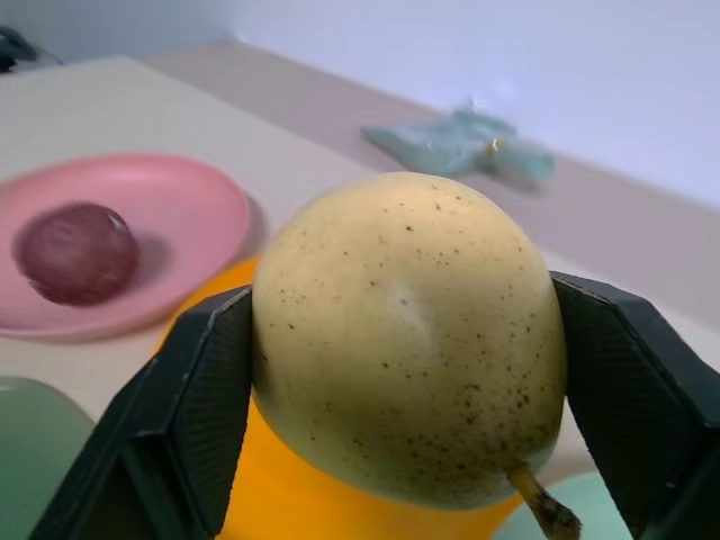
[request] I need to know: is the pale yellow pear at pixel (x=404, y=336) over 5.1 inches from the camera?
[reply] no
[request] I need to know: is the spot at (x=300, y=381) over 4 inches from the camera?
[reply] no
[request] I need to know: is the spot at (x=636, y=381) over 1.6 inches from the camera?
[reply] yes
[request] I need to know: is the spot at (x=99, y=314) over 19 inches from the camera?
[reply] no
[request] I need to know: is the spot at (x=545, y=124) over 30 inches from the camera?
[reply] no
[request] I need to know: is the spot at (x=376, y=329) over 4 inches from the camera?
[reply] no
